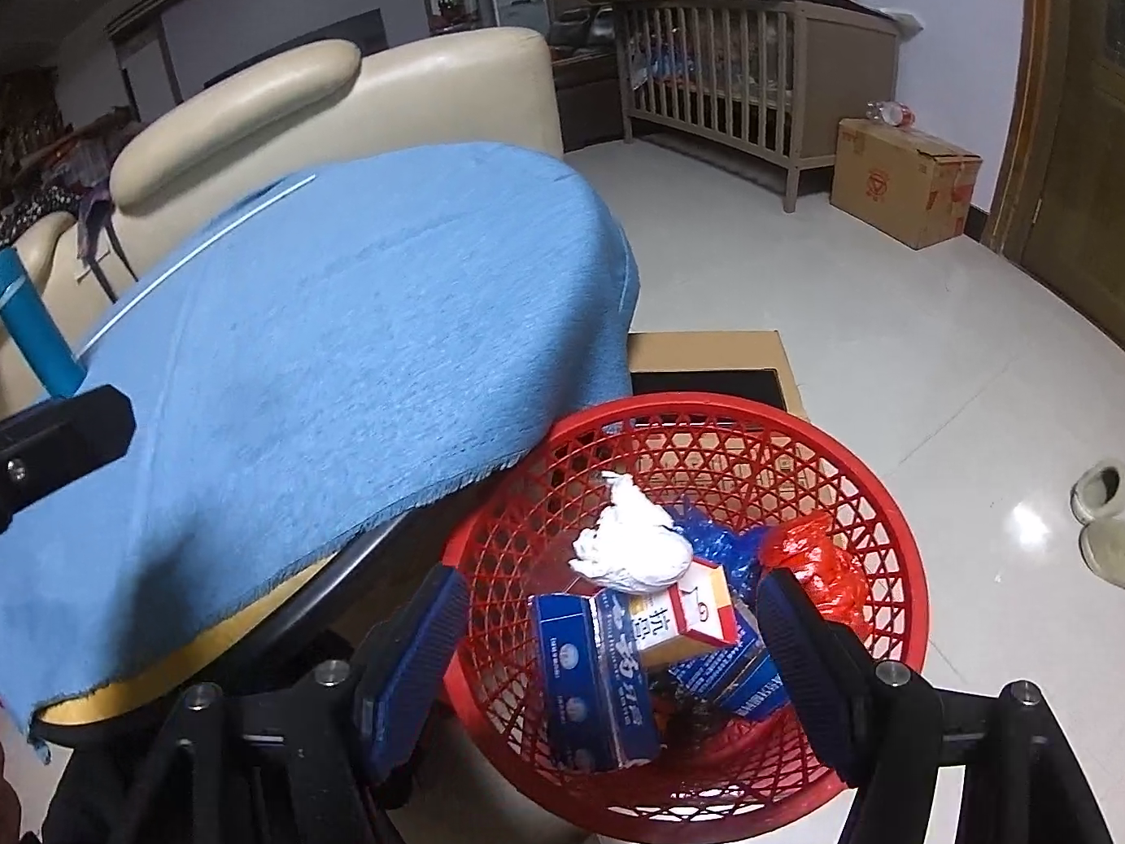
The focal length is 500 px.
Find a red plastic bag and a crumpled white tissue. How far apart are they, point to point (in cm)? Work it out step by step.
Red plastic bag: at (815, 564), depth ≈ 21.8 cm
Crumpled white tissue: at (632, 548), depth ≈ 21.8 cm
Offset across the image ≈ 8.9 cm
Depth offset = 21.8 - 21.8 = 0.0 cm
Total distance = √(offset across the image² + depth offset²) = √(8.9² + 0.0²) = 8.9 cm
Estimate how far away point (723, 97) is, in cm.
164.9
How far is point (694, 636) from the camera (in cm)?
23.1
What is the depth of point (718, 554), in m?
0.287
